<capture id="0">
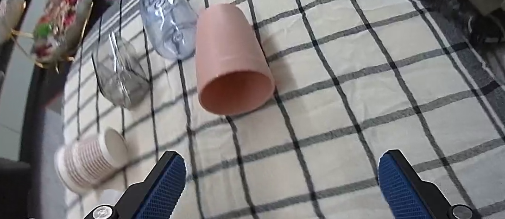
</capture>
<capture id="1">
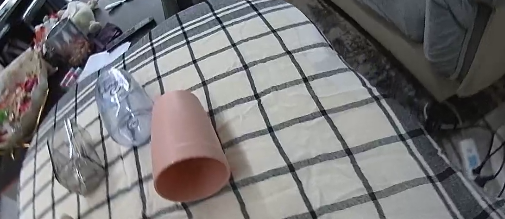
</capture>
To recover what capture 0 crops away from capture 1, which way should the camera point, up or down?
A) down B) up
B
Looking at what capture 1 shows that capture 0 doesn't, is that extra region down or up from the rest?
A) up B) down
A
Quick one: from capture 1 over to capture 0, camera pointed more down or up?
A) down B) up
A
